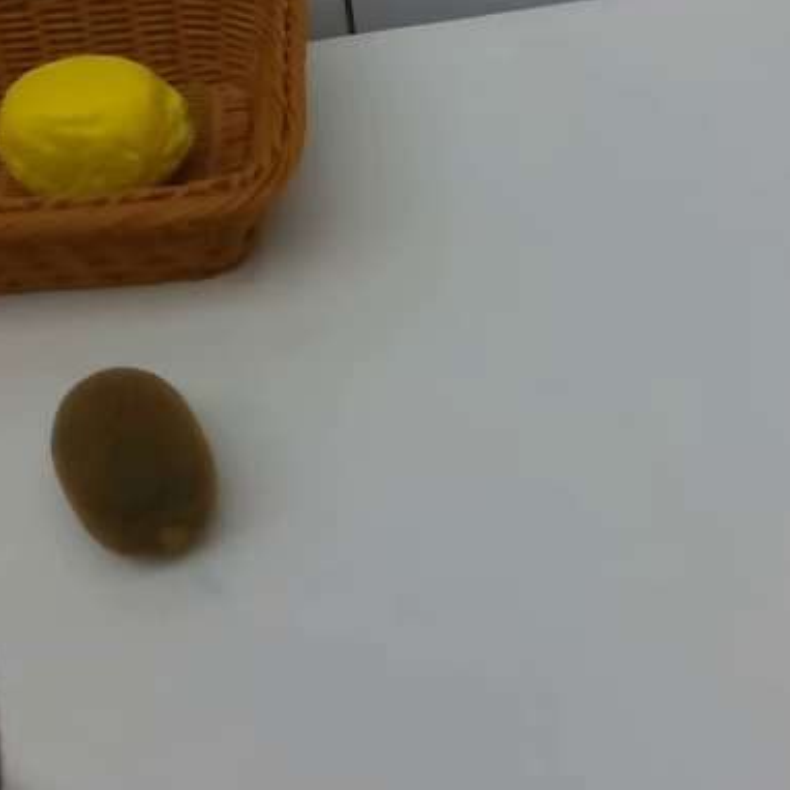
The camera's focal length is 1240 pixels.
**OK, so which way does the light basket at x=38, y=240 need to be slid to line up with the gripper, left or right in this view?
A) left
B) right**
B) right

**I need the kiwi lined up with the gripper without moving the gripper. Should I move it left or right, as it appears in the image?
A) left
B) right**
B) right

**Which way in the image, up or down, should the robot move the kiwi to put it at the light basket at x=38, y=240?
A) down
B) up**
B) up

